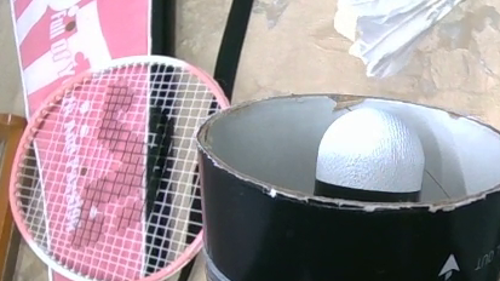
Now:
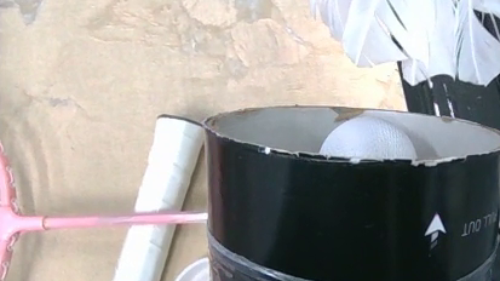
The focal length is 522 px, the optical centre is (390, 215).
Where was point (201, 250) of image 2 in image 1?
hidden
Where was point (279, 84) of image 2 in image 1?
[463, 108]
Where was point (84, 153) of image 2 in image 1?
hidden
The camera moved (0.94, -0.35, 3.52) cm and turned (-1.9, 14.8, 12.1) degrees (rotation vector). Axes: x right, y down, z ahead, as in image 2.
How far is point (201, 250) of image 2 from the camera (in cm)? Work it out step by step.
Match in image 1: hidden, so can't triangulate
Depth by eye ~ 32.2 cm
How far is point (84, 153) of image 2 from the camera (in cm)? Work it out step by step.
Match in image 1: hidden, so can't triangulate
Depth by eye ~ 34.5 cm
